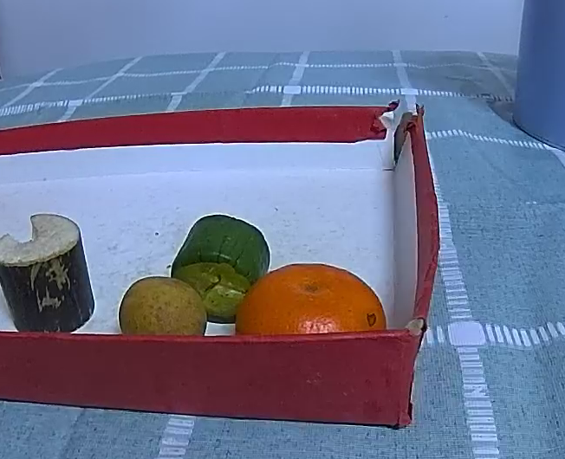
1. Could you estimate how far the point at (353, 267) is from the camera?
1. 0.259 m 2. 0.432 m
1. 0.259 m
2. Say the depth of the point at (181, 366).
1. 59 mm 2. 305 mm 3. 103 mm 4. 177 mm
4. 177 mm
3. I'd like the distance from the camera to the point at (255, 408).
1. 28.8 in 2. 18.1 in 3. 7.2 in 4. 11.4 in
3. 7.2 in
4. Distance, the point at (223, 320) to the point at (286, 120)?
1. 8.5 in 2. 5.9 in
2. 5.9 in
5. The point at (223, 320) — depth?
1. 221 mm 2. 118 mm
1. 221 mm
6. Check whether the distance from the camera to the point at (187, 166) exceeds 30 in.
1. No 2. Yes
1. No
